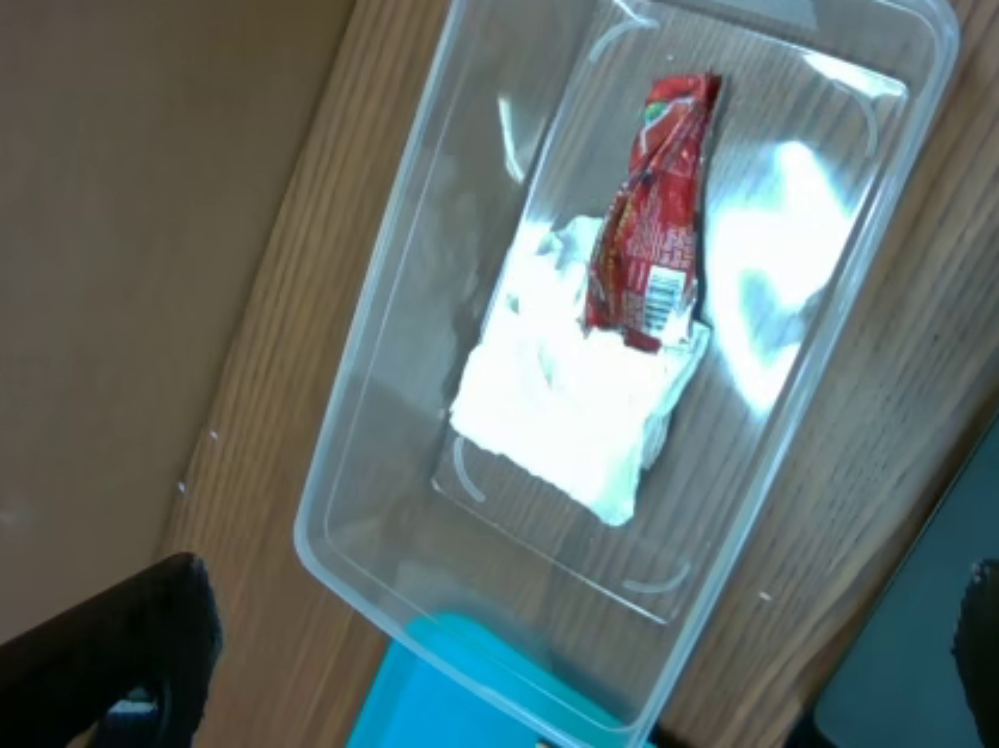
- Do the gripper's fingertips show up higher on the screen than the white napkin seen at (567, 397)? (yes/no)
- No
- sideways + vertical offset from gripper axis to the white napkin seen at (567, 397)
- Left 1.0 cm, down 12.8 cm
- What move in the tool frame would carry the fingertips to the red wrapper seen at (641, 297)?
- Right 2.5 cm, down 7.0 cm, forward 25.6 cm
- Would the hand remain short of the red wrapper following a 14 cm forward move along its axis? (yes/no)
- Yes
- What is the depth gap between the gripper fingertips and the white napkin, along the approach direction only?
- 26.5 cm
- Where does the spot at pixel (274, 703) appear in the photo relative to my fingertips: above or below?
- Below
